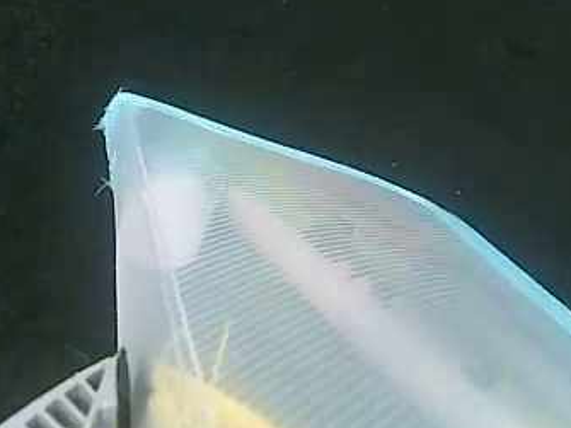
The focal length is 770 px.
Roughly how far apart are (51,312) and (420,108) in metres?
0.176

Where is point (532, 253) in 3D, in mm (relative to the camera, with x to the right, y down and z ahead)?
(98, 16, 321)

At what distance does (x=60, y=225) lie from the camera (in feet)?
0.844

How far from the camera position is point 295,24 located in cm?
33.1

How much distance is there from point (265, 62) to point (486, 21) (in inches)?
4.47

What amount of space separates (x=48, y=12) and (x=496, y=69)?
19.3 centimetres

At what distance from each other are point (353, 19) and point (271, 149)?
3.43 inches

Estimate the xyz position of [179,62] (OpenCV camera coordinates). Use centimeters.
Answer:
(-4.1, -5.9, 30.3)

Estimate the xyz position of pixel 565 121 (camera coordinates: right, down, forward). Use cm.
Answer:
(12.1, -3.9, 35.8)

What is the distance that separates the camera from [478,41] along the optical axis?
0.361 meters

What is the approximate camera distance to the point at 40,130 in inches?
10.62

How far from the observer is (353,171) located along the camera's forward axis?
0.307 meters

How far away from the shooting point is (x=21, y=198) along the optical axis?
25.6 centimetres

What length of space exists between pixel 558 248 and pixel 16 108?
0.219m

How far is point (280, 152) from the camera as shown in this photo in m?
0.288

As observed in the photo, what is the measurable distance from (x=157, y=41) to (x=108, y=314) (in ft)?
0.371

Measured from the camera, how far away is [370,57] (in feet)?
1.107

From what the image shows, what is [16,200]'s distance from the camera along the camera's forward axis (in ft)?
0.838
